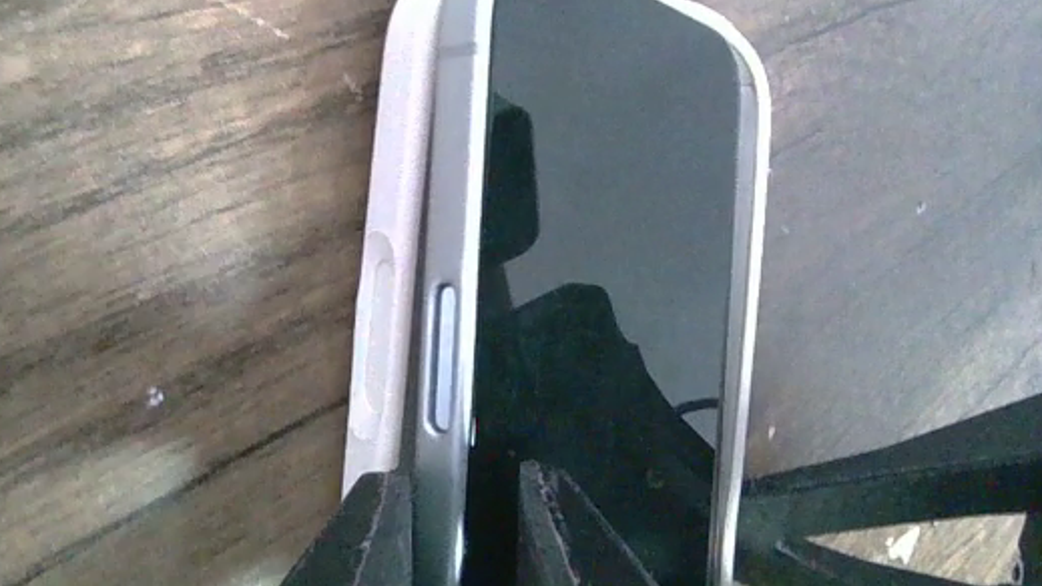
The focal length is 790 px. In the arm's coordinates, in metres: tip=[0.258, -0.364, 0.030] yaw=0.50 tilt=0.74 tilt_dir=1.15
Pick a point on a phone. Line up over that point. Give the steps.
Phone: at (400, 145)
Where the gripper would land: (464, 518)
Offset right in the picture ~ -0.005 m
Offset up in the picture ~ 0.045 m
Picture right, in the arm's axes = (cos(yaw), sin(yaw)) = (cos(0.50), sin(0.50)) = (0.878, 0.479)
Picture up, in the arm's axes = (-sin(yaw), cos(yaw)) = (-0.479, 0.878)
Move = offset right * picture right + offset up * picture up = -0.005 * (0.878, 0.479) + 0.045 * (-0.479, 0.878) = (-0.026, 0.037) m
Target = tip + move = (0.258, -0.364) + (-0.026, 0.037) = (0.232, -0.327) m
Length of the move = sqrt((-0.026)**2 + 0.037**2) = 0.045 m
Lined up already (within 0.02 m)? 0.045 >= 0.02, so no
